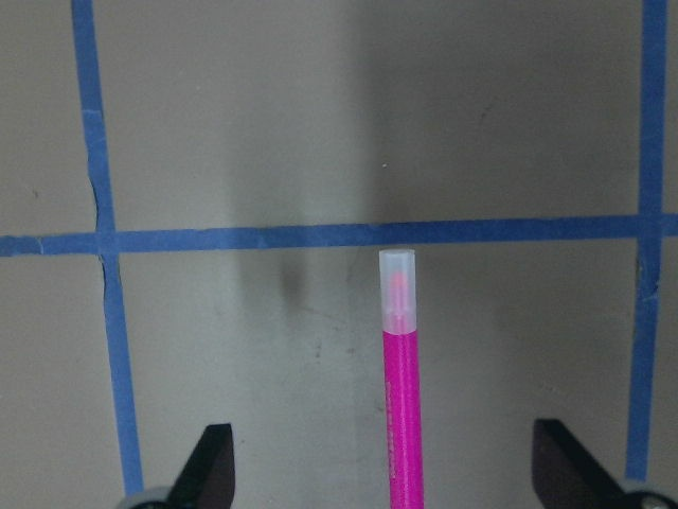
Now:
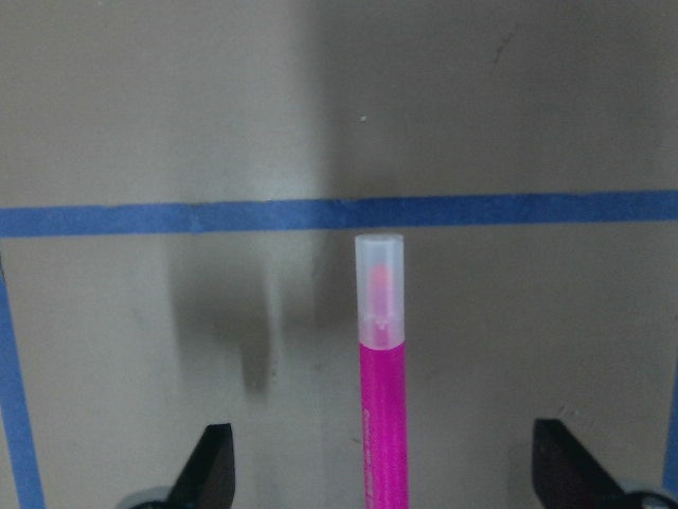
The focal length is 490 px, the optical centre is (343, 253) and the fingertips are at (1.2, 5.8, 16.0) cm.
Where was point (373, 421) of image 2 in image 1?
[394, 390]
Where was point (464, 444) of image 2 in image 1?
[467, 412]
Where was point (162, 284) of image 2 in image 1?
[236, 288]
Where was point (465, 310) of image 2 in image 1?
[464, 306]
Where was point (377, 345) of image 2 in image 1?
[396, 331]
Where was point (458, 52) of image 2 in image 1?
[452, 117]
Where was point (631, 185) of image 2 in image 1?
[587, 212]
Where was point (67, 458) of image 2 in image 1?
[159, 421]
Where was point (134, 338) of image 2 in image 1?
[214, 328]
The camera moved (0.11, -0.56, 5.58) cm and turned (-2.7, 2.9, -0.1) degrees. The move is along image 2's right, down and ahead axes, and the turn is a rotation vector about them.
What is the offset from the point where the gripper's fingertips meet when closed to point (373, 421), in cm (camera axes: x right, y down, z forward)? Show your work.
Match in image 1: (394, 390)
Lens distortion: small
Without the rotation = (394, 390) rotated by (2.7, -2.9, 0.1) degrees = (368, 365)
Shift in y = 365 - 421 = -56 px
Pixels from centre = 365 - 253 = 112 px
Depth = (focal length * move down - pixels from centre * move ahead) / shift = (490 * (-0.56) - 112 * 5.58) / (-56) = (-274.4 - 624.96) / (-56) = -899.36 / (-56) = 16.1 cm
Right of the camera = (x - centre x) * depth / focal length = (373 - 343) * 16.1 / 490 = 1.0 cm
Down from the camera = (y - centre y) * depth / focal length = (421 - 253) * 16.1 / 490 = 5.5 cm
From the fingertips = (right, down, depth) - fingertips = (1.0, 5.5, 16.1) - (1.2, 5.8, 16.0) = (-0.2, -0.3, 0.1) cm
Is that point where the fingertips would close? yes
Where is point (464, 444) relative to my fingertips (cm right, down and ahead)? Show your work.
Match in image 1: (467, 412)
Lens distortion: small
Without the rotation = (467, 412) rotated by (2.7, -2.9, 0.1) degrees = (439, 385)
Shift in y = 385 - 444 = -59 px
Pixels from centre = 385 - 253 = 132 px
Depth = (focal length * move down - pixels from centre * move ahead) / shift = (490 * (-0.56) - 132 * 5.58) / (-59) = (-274.4 - 736.56) / (-59) = -1010.96 / (-59) = 17.1 cm
Right of the camera = (x - centre x) * depth / focal length = (464 - 343) * 17.1 / 490 = 4.2 cm
Down from the camera = (y - centre y) * depth / focal length = (444 - 253) * 17.1 / 490 = 6.7 cm
From the fingertips = (right, down, depth) - fingertips = (4.2, 6.7, 17.1) - (1.2, 5.8, 16.0) = (3.0, 0.9, 1.1) cm
Is that point where the fingertips would close? maybe
